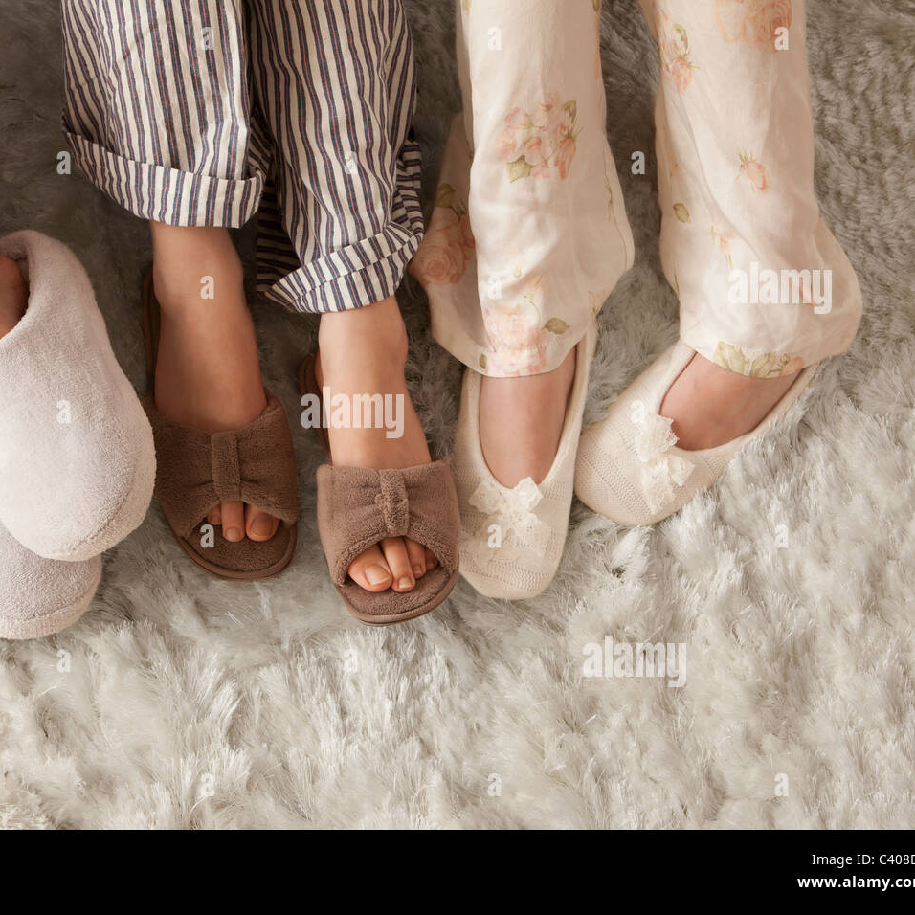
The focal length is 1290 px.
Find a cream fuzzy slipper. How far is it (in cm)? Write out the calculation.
Pixel: (56, 416)
Edges: (29, 232), (78, 558)
Size in pixels = sqrt((78 - 29)^2 + (558 - 232)^2) = 330 px
Physical size ≈ 20.1 cm
Depth = focal length * physical size / size in pixels = 1290 * 20.1 / 330 = 78.6 cm
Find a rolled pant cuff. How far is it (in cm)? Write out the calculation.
Pixel: (168, 189)
Edges: (74, 160), (256, 212)
Size in pixels = sqrt((256 - 74)^2 + (212 - 160)^2) = 189 px
Physical size ≈ 11.9 cm
Depth = focal length * physical size / size in pixels = 1290 * 11.9 / 189 = 81.2 cm
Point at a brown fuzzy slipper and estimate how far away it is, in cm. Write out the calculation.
Pixel: (222, 477)
Edges: (147, 276), (269, 576)
Size in pixels = sqrt((269 - 147)^2 + (576 - 276)^2) = 324 px
Physical size ≈ 21.5 cm
Depth = focal length * physical size / size in pixels = 1290 * 21.5 / 324 = 85.6 cm
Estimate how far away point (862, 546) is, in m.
0.878
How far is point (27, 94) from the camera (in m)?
0.945
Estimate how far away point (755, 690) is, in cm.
84.8
